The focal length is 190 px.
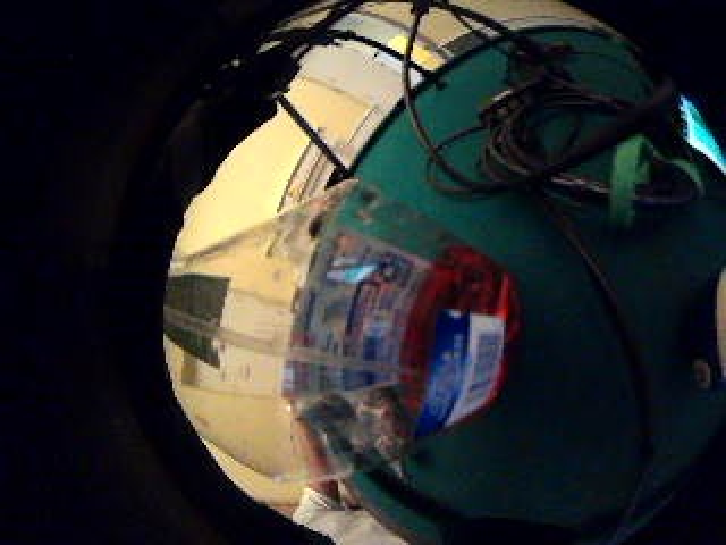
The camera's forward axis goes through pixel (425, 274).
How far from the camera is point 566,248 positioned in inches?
3.95

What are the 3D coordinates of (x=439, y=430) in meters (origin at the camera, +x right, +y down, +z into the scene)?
(0.005, 0.062, 0.057)

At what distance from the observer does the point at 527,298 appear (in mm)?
114

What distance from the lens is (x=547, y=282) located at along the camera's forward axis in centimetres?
10.6

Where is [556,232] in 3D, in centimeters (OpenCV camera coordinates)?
(9.1, -2.9, 10.6)

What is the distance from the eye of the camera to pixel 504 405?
0.336 feet

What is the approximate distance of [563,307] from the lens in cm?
9.5

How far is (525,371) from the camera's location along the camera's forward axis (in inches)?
3.99

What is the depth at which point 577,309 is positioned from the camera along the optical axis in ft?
0.292

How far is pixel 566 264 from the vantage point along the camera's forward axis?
0.326ft

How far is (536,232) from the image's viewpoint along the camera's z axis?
11.7cm
